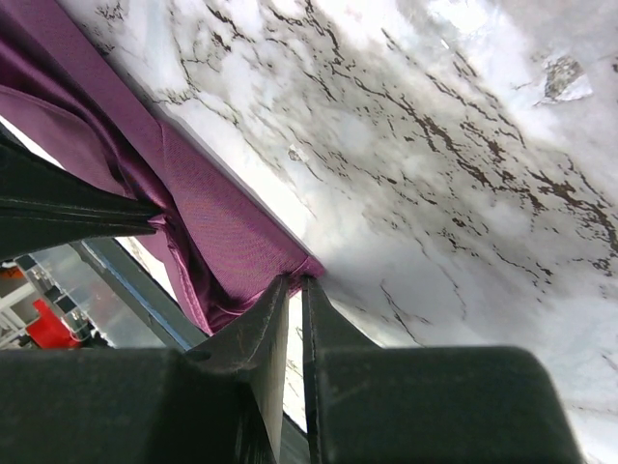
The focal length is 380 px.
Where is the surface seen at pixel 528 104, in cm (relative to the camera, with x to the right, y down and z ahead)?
(4.0, -2.4, 6.9)

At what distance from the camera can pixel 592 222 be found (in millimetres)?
73

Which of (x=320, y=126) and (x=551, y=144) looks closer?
(x=551, y=144)

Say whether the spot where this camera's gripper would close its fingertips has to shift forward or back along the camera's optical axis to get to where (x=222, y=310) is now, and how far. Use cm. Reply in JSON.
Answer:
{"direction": "forward", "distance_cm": 3.1}

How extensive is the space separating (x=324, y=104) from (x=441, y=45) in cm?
3.3

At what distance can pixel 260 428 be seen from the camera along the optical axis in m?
0.082

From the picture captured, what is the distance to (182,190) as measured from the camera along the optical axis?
15.1 centimetres

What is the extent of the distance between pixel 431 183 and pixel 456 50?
0.030 m

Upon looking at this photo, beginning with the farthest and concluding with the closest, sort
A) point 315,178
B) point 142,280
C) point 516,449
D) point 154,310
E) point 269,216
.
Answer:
1. point 154,310
2. point 142,280
3. point 269,216
4. point 315,178
5. point 516,449

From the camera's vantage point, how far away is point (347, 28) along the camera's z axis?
81mm

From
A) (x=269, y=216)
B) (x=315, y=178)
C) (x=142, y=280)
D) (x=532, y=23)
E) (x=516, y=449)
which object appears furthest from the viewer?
(x=142, y=280)

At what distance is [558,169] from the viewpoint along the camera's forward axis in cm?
7.2

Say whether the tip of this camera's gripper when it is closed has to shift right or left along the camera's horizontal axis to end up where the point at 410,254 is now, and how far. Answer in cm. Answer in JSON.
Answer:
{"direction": "right", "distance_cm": 3.5}

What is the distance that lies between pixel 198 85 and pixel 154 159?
0.047m

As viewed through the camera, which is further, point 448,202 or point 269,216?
point 269,216

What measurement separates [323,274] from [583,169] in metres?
0.090

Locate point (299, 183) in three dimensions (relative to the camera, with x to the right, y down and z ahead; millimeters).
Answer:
(-4, -16, 121)

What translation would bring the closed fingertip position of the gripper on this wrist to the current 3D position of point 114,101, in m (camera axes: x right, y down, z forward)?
(-0.073, -0.073, 0.002)

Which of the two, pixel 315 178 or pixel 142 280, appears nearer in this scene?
pixel 315 178

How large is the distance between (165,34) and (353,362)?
124 millimetres

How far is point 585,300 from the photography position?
0.275ft

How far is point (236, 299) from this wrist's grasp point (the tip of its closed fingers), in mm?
40

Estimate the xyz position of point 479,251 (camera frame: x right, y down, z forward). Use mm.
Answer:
(42, 4, 94)

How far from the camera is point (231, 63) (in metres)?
0.108

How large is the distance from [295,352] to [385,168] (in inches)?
5.36

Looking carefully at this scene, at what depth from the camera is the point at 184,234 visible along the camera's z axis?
171 millimetres

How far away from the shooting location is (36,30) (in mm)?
152
